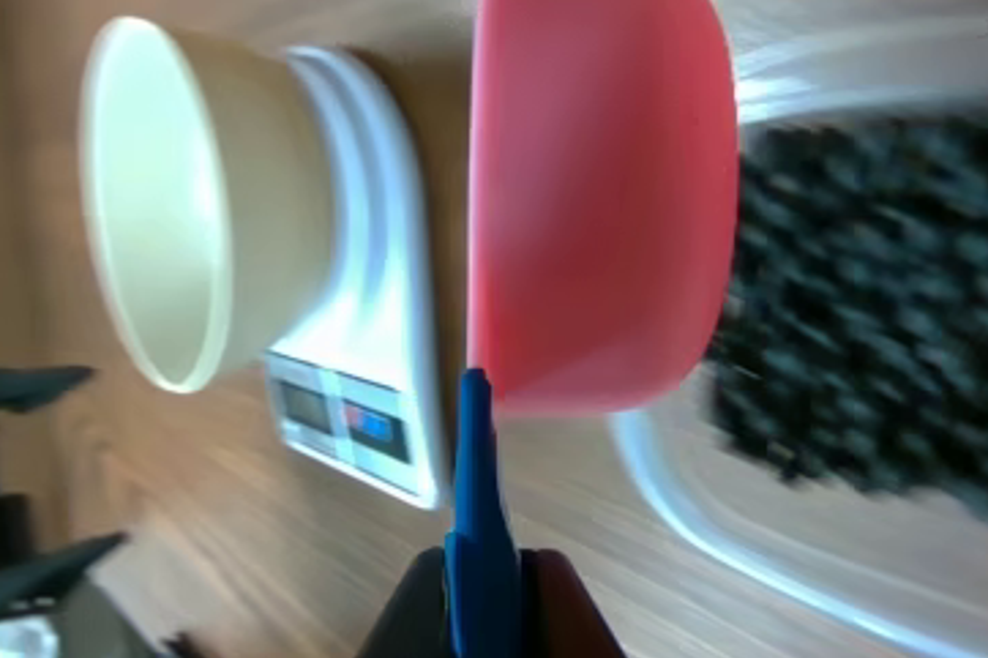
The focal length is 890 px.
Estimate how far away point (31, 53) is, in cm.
91.6
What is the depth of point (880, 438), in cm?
20.4
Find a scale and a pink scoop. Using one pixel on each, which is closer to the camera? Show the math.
Scale: pixel (350, 367), depth ≈ 43.6 cm
Pink scoop: pixel (604, 83), depth ≈ 11.5 cm
Depths: 11.5 < 43.6
Answer: pink scoop
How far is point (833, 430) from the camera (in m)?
0.209
